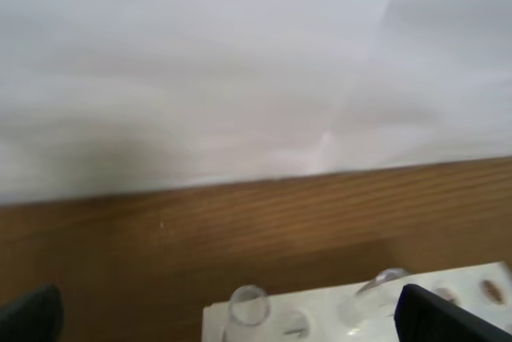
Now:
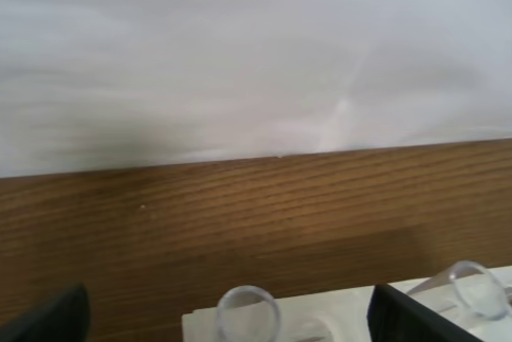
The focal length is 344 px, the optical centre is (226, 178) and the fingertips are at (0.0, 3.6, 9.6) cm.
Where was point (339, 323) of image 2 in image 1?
[313, 314]
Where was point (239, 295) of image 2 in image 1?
[241, 293]
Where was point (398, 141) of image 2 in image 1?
[376, 164]
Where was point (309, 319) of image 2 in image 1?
[294, 311]
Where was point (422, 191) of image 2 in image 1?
[395, 207]
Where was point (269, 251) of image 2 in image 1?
[266, 261]
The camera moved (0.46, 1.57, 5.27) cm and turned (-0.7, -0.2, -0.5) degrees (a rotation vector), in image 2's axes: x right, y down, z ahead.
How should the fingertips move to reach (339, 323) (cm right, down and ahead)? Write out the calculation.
Same point in image 1: (313, 314)
Lens distortion: small
Corrected for the turn = (313, 314) rotated by (0.7, 0.2, 0.5) degrees = (313, 310)
Disparity in x = 313 - 339 = -26 px
Pixels from centre = 313 - 226 = 87 px
Depth = (focal length · move right - pixels from centre · move ahead) / disparity = (344 · 0.46 - 87 · 5.27) / (-26) = (158.24 - 458.49) / (-26) = -300.25 / (-26) = 11.5 cm
Right of the camera = (x - centre x) · depth / focal length = (339 - 226) · 11.5 / 344 = 3.8 cm
Down from the camera = (y - centre y) · depth / focal length = (323 - 178) · 11.5 / 344 = 4.8 cm
From the fingertips = (right, down, depth) - fingertips = (3.8, 4.8, 11.5) - (0.0, 3.6, 9.6) = (3.8, 1.2, 1.9) cm
If I closed now, would that point be between the fingertips? no
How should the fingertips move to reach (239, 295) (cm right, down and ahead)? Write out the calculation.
Same point in image 1: (241, 293)
Lens distortion: small
Corrected for the turn = (241, 293) rotated by (0.7, 0.2, 0.5) degrees = (241, 288)
Disparity in y = 288 - 295 = -7 px, too small to triangulate
Depth ≈ 13.4 cm
Right of the camera = (x - centre x) · depth / focal length = (239 - 226) · 13.4 / 344 = 0.5 cm
Down from the camera = (y - centre y) · depth / focal length = (295 - 178) · 13.4 / 344 = 4.6 cm
From the fingertips = (right, down, depth) - fingertips = (0.5, 4.6, 13.4) - (0.0, 3.6, 9.6) = (0.5, 1.0, 3.8) cm
If I closed now, would that point be between the fingertips? no
